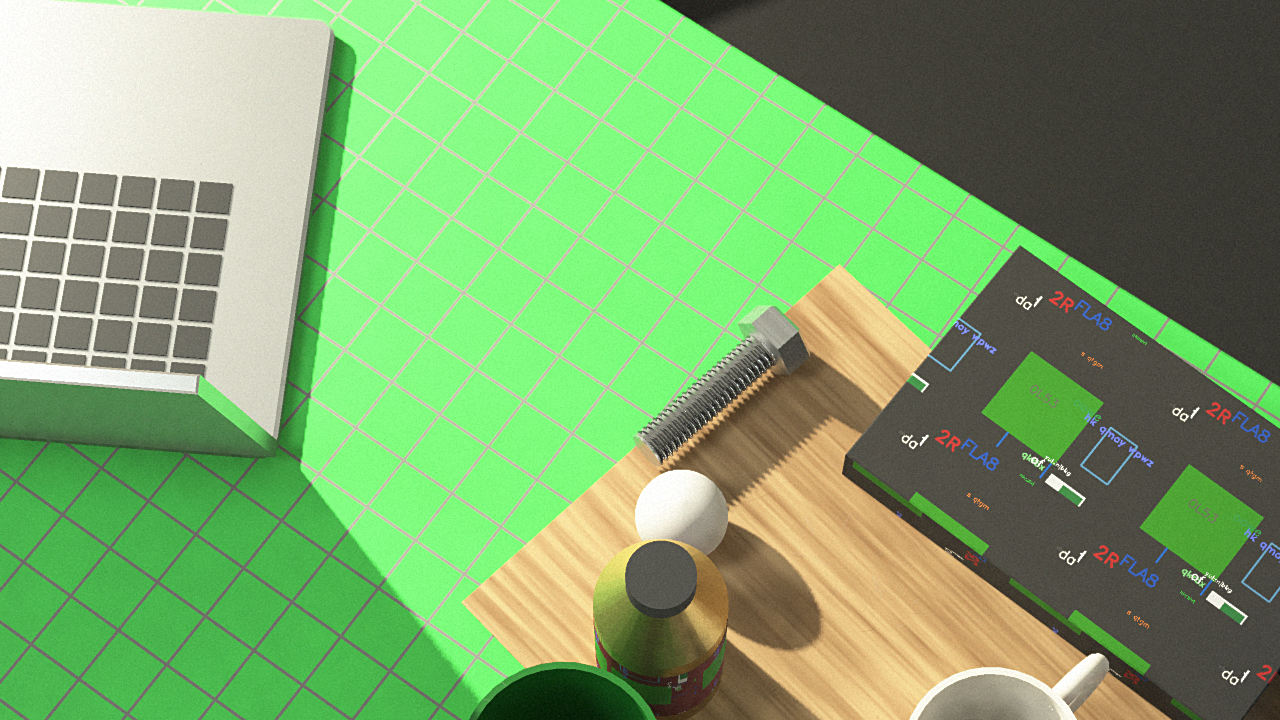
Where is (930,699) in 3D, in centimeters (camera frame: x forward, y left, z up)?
(123.0, -12.4, -14.5)

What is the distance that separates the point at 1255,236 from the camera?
2.239 m

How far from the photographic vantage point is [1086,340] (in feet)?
4.422

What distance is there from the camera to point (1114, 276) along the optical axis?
7.304 feet

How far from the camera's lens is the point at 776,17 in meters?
2.312

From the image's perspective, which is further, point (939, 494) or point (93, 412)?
point (939, 494)

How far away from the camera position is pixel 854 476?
134.3cm

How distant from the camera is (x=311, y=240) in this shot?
1.401m

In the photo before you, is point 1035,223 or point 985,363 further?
point 1035,223

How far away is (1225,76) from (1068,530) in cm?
106.0

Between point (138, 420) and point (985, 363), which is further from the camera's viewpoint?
point (985, 363)

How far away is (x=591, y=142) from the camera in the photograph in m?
1.420

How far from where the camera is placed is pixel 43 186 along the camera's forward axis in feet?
4.585

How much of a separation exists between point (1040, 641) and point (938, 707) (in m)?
0.082

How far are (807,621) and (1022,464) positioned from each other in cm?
12.3

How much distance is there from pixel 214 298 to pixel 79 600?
0.517ft

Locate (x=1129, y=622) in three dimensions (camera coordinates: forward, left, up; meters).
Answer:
(1.296, -0.221, -0.118)

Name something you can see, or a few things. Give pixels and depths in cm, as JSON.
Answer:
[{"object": "bolt", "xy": [726, 381], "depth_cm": 134.4}]
